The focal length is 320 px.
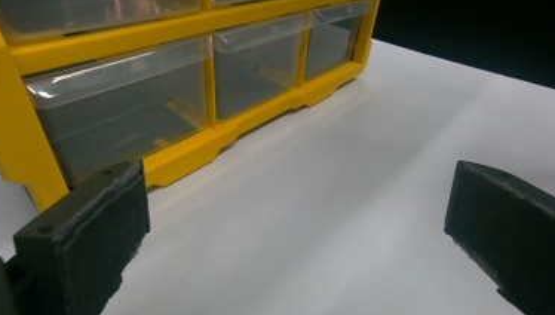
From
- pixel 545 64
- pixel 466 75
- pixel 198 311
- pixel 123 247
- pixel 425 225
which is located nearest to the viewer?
pixel 123 247

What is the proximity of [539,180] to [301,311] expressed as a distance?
0.845 ft

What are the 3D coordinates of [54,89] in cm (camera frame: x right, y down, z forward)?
(-11.5, -3.5, 16.1)

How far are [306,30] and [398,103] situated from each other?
6.06 inches

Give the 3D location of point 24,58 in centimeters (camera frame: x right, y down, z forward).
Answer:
(-12.0, -4.7, 14.7)

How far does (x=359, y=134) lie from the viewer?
1.090 feet

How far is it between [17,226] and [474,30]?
0.75 m

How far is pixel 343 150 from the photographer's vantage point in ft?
1.01

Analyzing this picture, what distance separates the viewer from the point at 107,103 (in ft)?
0.65

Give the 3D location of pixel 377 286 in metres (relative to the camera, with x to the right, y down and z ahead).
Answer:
(0.062, 0.079, 0.201)

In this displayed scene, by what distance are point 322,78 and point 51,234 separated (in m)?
0.35

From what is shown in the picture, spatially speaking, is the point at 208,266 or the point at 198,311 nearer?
the point at 198,311

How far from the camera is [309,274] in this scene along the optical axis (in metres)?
0.20

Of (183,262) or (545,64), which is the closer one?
(183,262)

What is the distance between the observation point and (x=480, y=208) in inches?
3.21

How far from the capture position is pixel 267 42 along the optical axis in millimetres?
285

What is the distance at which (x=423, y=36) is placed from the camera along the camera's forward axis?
67.2 centimetres

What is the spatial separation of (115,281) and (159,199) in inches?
6.88

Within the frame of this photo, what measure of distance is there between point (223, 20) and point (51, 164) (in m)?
0.14

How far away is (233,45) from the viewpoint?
0.773 feet

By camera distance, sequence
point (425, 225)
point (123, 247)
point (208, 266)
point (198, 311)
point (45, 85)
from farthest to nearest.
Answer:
point (425, 225), point (208, 266), point (198, 311), point (45, 85), point (123, 247)

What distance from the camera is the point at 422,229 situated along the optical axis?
0.24m

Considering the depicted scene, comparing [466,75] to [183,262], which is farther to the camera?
[466,75]
